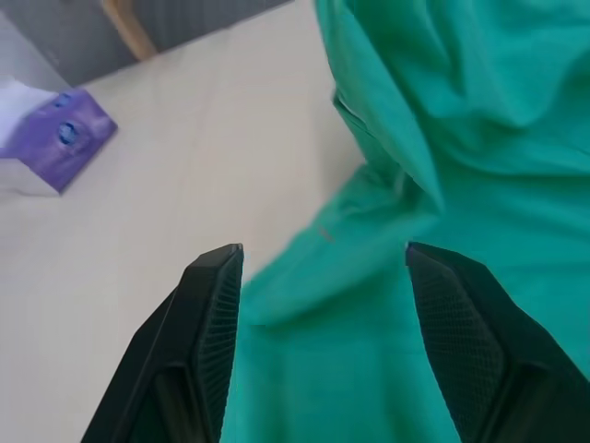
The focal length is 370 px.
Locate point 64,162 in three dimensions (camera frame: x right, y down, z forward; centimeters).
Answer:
(-24.7, -6.5, 38.5)

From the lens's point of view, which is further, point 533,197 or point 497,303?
point 533,197

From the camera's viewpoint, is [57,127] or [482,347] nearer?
[482,347]

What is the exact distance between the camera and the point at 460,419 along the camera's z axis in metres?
0.07

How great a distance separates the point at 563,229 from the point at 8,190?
521 millimetres

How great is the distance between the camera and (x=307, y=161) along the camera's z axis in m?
0.27

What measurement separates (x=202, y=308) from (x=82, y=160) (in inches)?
15.95

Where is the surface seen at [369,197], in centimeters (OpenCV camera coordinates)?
(4.1, -1.5, 20.4)

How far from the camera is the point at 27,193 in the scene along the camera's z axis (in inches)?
15.78

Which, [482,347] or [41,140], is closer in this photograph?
[482,347]

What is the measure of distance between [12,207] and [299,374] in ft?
1.32

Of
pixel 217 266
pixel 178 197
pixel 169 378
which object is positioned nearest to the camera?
pixel 169 378

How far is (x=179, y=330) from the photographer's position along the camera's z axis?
0.06 meters

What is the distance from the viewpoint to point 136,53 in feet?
1.83

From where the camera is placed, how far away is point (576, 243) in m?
0.15

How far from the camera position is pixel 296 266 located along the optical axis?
193 mm

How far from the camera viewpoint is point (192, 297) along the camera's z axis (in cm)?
7.1

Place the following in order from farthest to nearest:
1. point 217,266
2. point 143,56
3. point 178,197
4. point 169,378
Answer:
point 143,56
point 178,197
point 217,266
point 169,378

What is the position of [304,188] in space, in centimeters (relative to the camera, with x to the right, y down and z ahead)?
(0.7, -2.4, 25.5)

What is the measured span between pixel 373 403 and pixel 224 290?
0.09 m

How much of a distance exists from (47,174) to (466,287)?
424 mm

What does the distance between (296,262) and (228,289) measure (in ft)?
0.38

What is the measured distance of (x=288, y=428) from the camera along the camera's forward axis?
14.3 centimetres
